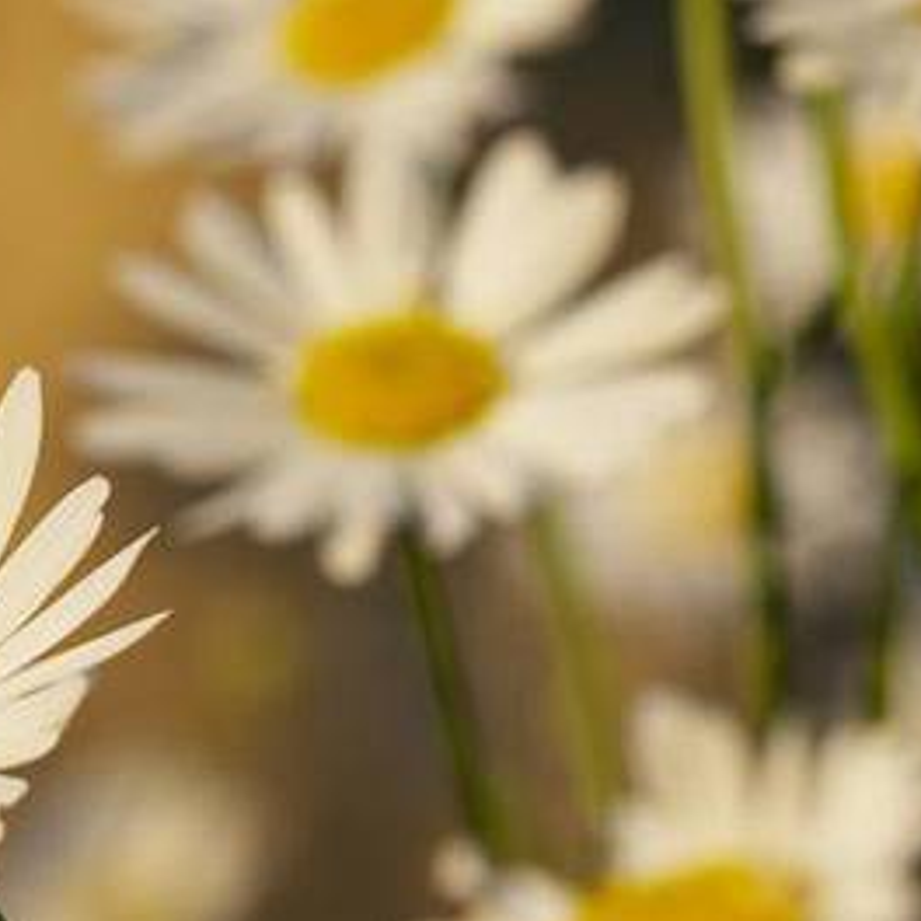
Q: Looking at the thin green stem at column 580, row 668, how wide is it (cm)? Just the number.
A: 0.4
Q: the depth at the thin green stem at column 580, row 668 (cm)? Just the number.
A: 40.6
